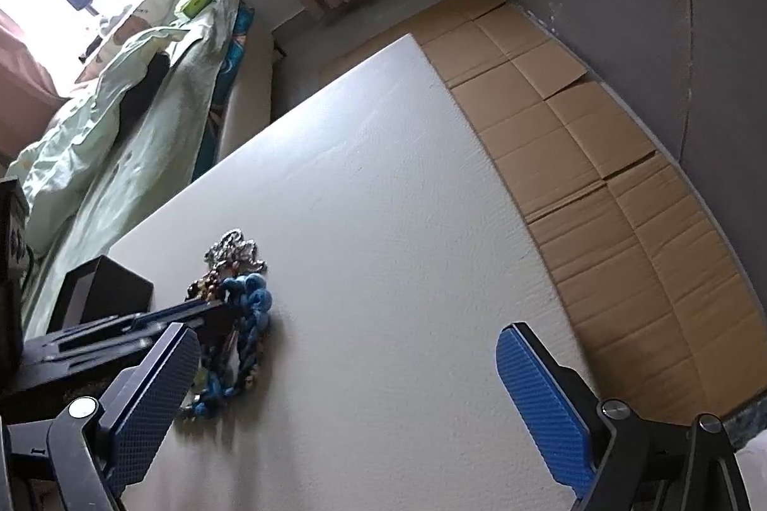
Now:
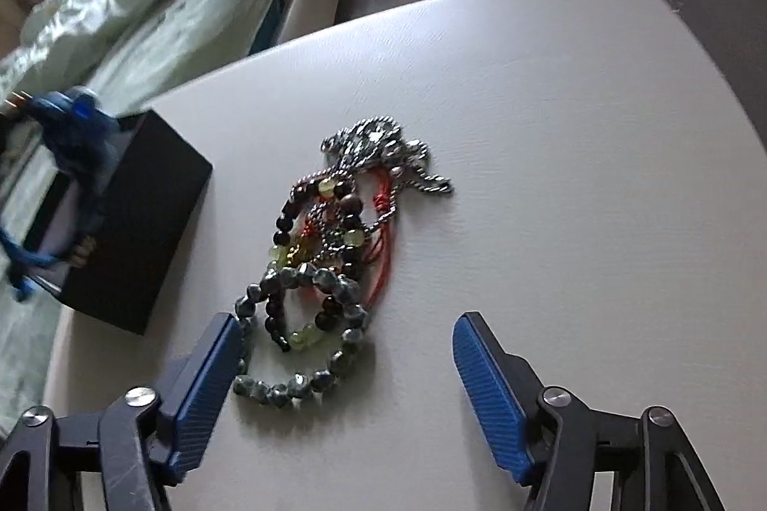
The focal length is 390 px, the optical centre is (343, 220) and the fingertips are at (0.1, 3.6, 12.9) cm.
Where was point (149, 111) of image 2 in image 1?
[102, 258]
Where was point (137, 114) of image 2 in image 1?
[96, 259]
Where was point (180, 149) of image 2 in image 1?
[128, 279]
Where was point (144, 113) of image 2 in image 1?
[99, 258]
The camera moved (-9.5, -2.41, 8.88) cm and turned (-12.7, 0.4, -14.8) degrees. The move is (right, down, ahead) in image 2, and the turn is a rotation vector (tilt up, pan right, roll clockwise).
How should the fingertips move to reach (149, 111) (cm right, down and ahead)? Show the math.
Match in image 1: (102, 258)
Lens distortion: too large to triangulate
Depth ~ 18.9 cm
Right of the camera ~ -10.6 cm
Down from the camera ~ -6.0 cm
From the fingertips = (right, down, depth) - fingertips = (-10.6, -6.0, 18.9) - (0.1, 3.6, 12.9) = (-10.7, -9.6, 6.0) cm
Between the fingers? no
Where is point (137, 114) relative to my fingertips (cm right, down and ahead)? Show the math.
Match in image 1: (96, 259)
Lens distortion: too large to triangulate
Depth ~ 19.9 cm
Right of the camera ~ -12.1 cm
Down from the camera ~ -6.2 cm
From the fingertips = (right, down, depth) - fingertips = (-12.1, -6.2, 19.9) - (0.1, 3.6, 12.9) = (-12.2, -9.8, 7.0) cm
Between the fingers? no
